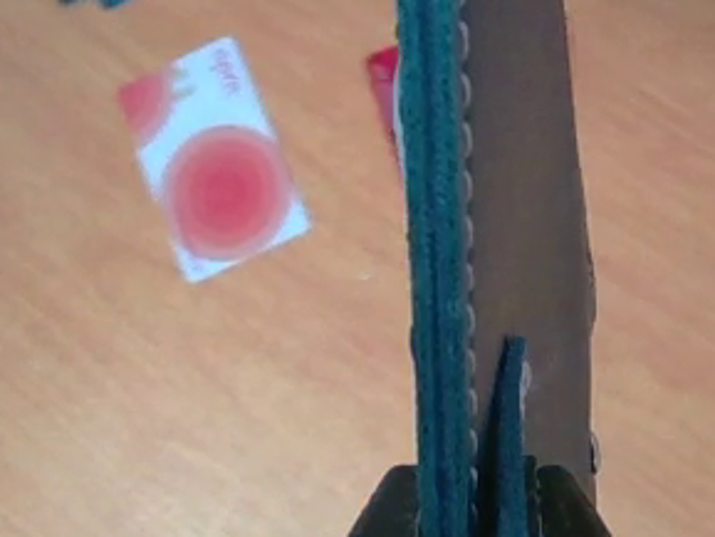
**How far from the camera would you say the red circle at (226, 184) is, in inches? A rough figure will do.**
15 inches

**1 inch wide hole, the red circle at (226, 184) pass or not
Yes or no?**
no

